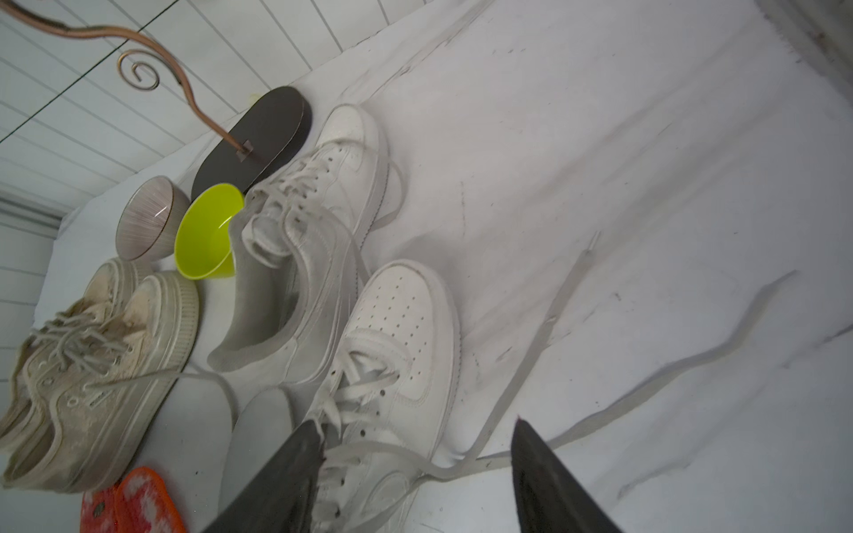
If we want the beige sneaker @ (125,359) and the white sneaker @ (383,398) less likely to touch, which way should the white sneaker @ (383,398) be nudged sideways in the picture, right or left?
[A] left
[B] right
B

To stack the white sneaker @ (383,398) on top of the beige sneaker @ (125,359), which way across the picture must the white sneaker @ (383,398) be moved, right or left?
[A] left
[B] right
A

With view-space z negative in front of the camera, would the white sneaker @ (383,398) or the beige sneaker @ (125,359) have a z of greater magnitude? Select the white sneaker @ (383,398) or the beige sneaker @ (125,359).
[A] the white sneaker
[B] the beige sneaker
B

